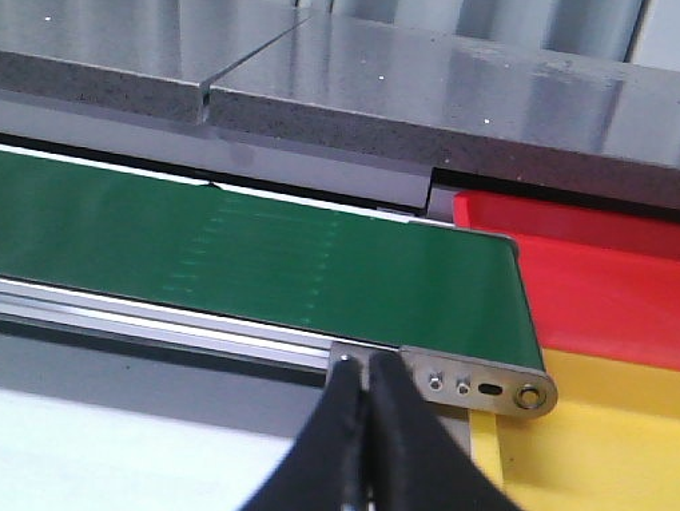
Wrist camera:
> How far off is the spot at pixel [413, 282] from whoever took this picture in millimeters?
Approx. 392 millimeters.
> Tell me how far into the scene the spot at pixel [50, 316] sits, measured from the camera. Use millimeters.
Approx. 355 millimeters.
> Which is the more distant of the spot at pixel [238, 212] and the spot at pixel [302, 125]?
The spot at pixel [302, 125].
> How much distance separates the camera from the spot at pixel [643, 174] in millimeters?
Approx. 579 millimeters.
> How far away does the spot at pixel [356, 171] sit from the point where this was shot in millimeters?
Approx. 656 millimeters.
